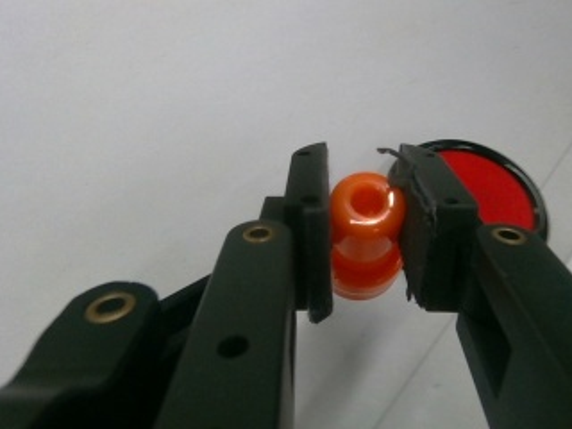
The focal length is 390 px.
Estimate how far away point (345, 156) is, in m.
0.182
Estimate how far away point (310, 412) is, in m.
0.123
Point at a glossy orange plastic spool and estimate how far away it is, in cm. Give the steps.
Location: (365, 201)
Opposite edges: (368, 174), (368, 297)
Size in the image = 297 - 174 = 123 px
Actual size ≈ 3.5 cm
Distance = focal length × actual size / size in the image = 390 × 3.5 / 123 = 11.1 cm
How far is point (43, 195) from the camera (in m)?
0.155
